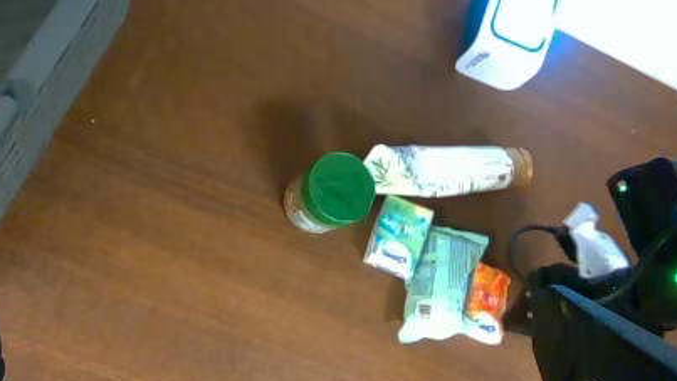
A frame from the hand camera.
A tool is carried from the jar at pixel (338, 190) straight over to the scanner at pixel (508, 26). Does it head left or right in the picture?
right
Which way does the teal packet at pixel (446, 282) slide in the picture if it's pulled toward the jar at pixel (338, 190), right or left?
left
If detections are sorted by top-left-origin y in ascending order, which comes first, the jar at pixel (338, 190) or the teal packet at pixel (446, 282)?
the jar
